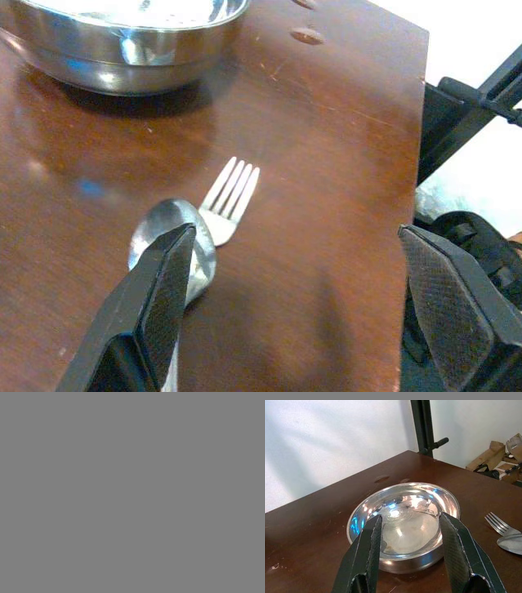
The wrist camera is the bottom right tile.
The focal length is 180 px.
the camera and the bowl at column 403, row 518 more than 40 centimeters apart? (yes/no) no
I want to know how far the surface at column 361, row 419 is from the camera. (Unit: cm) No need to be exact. 78 centimeters
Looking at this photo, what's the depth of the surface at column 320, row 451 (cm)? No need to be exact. 75 centimeters
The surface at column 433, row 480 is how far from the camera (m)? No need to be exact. 0.42 meters
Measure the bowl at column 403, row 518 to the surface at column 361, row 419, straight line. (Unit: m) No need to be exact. 0.64 meters
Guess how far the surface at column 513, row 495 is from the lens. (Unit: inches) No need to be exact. 12 inches
